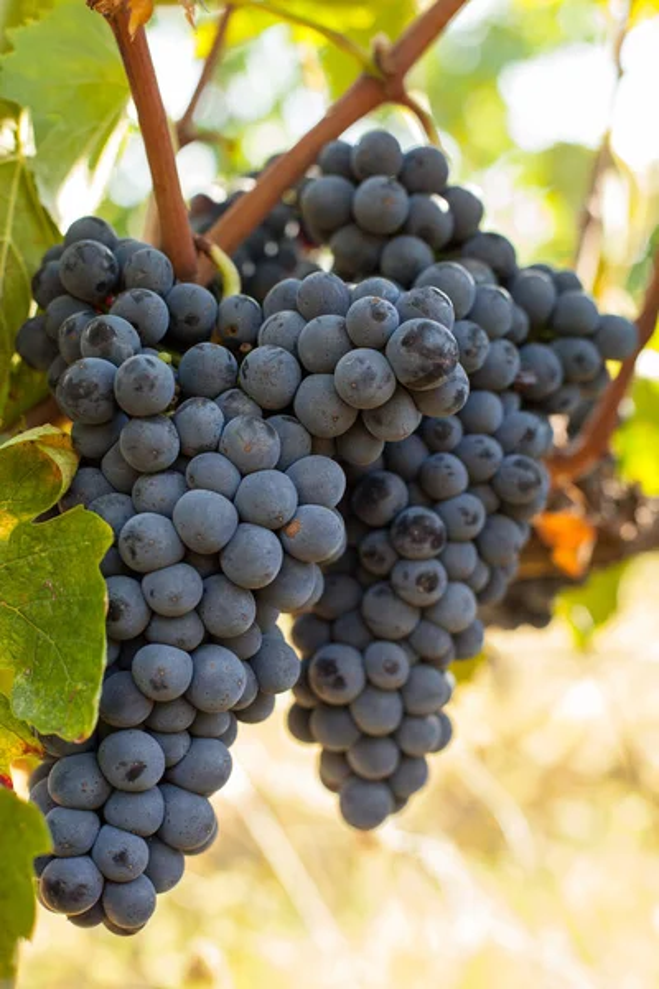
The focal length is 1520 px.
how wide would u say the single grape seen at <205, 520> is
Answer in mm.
Around 14 mm across.

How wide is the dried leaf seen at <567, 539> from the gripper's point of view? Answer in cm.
Maybe 1.7 cm.

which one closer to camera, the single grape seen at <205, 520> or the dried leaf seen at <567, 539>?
It looks like the single grape is nearer.

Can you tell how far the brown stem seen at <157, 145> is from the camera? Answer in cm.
That's 35.8 cm.

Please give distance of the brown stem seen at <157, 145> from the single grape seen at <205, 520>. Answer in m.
Around 0.097 m, point to point.

